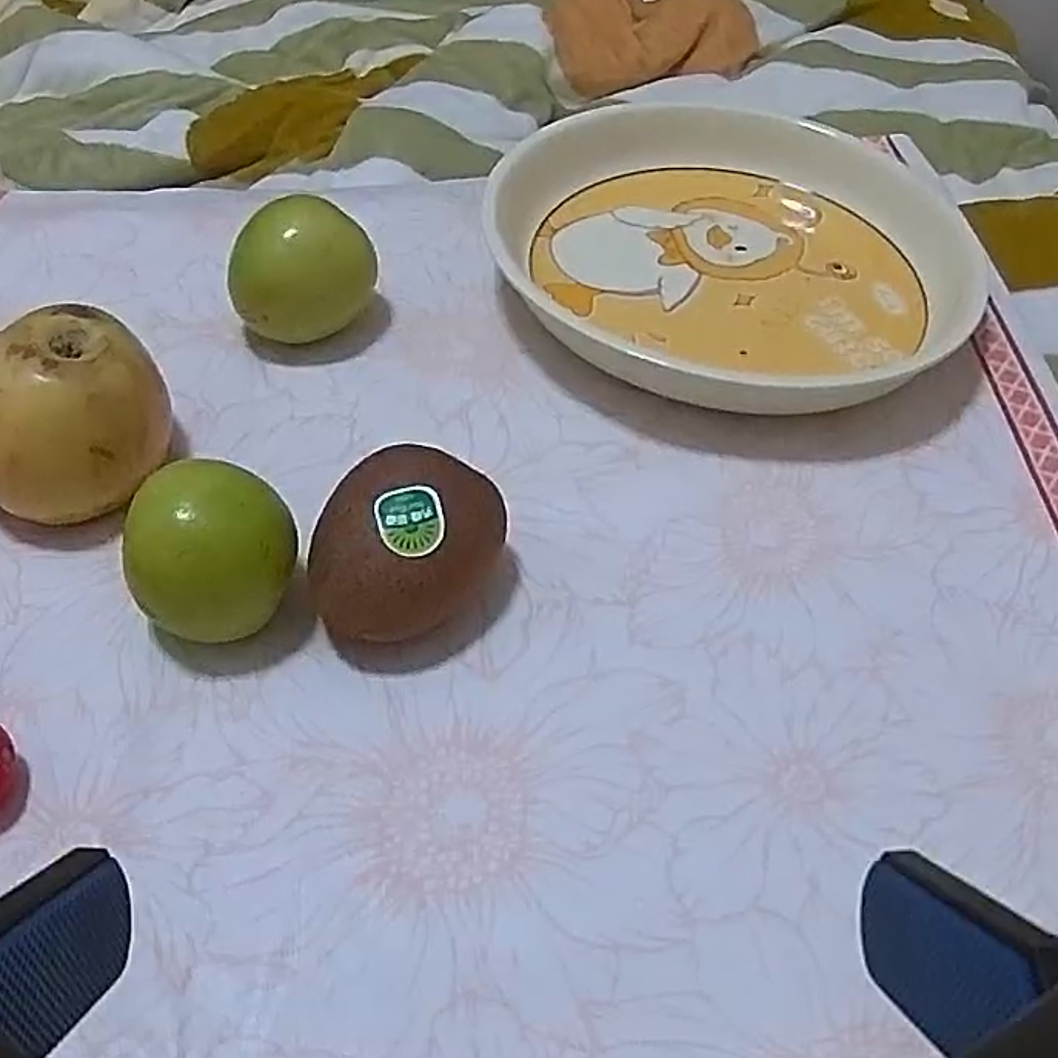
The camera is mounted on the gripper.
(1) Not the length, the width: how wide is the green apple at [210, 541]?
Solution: 4.9 cm
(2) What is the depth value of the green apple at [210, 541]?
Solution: 31.1 cm
